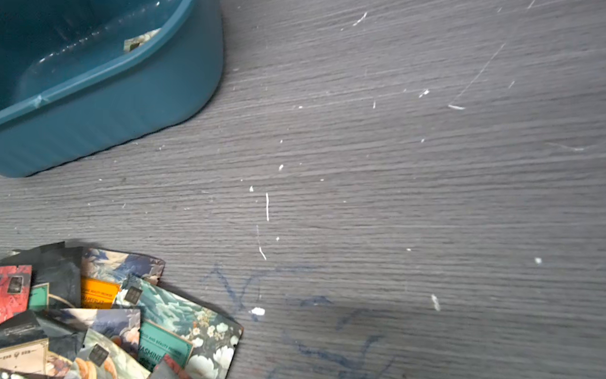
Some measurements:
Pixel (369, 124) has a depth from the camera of 0.191 meters.
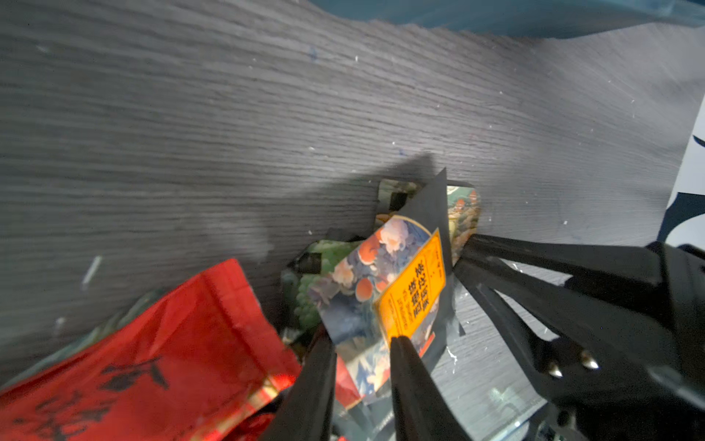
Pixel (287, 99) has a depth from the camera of 0.090 meters.
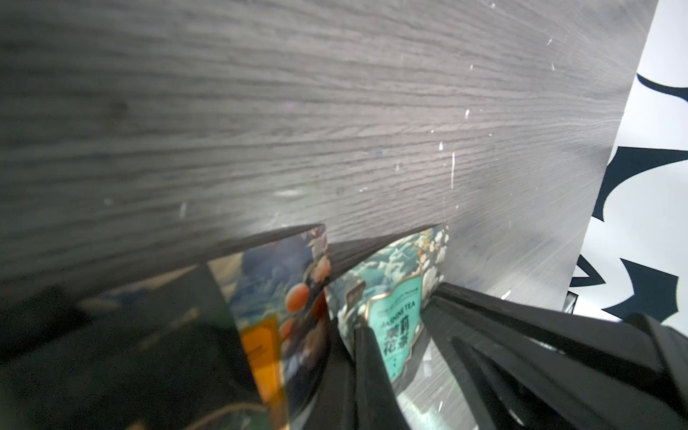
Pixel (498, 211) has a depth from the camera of 0.155 meters.
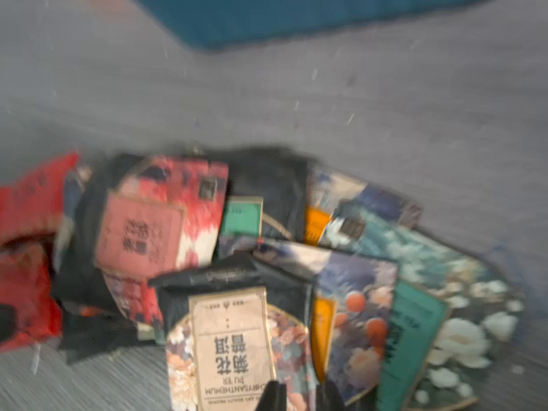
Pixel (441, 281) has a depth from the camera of 0.108 meters.
